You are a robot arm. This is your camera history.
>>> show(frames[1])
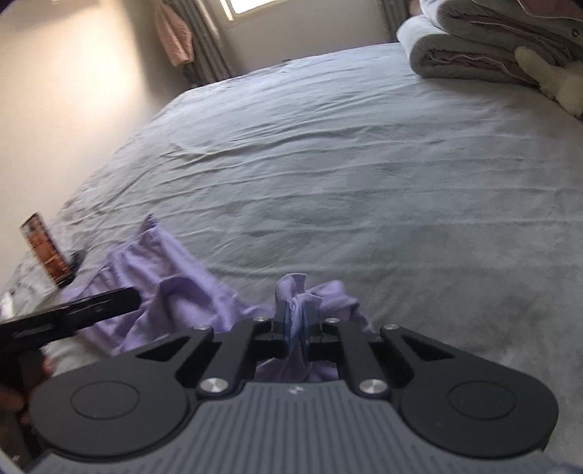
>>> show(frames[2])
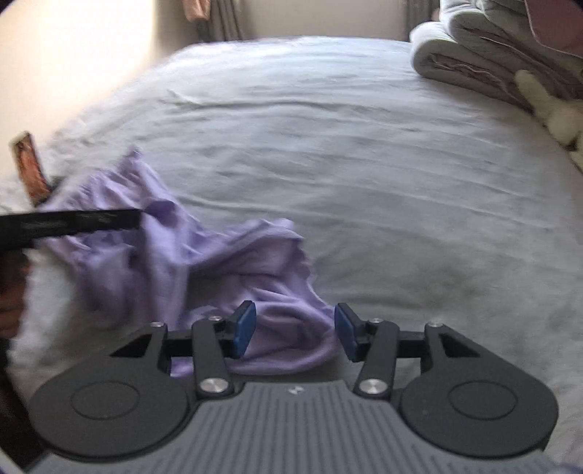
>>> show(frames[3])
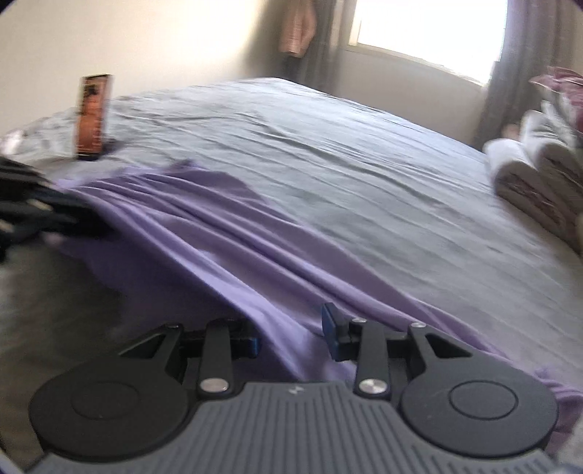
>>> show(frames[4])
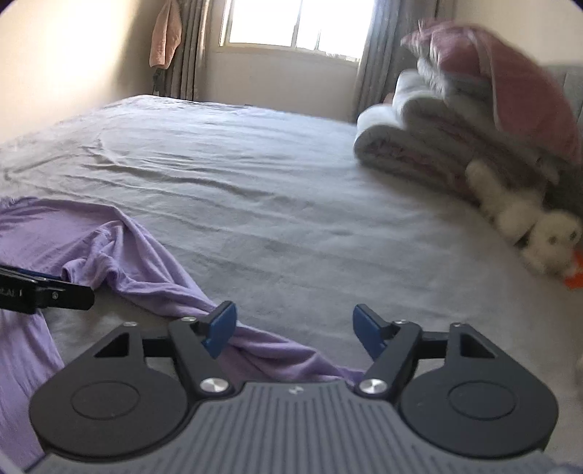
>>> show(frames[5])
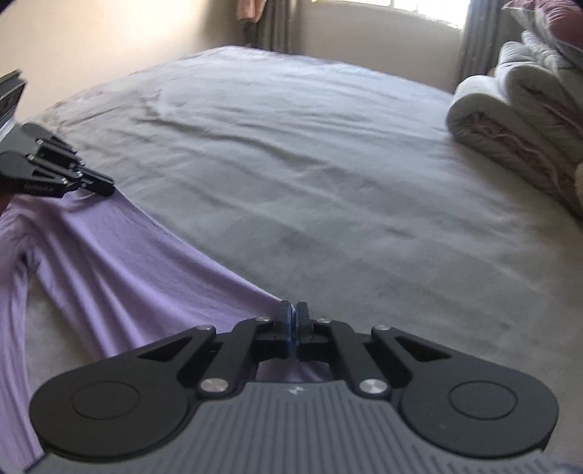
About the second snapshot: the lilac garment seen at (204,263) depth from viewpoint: 18.2 cm
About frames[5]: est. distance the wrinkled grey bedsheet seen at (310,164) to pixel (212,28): 232.4 cm
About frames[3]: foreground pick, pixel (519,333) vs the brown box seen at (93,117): Pixel (519,333)
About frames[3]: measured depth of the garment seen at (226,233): 25.7 cm
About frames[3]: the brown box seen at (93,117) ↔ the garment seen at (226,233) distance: 37.9 cm
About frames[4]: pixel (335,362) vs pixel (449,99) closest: Pixel (335,362)
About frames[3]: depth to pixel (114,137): 46.7 cm
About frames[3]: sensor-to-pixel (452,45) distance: 163.5 cm
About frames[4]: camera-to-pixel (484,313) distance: 25.3 cm
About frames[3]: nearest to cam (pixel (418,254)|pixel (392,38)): Pixel (418,254)
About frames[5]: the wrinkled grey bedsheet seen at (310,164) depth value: 30.9 cm
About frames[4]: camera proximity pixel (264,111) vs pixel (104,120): Pixel (104,120)
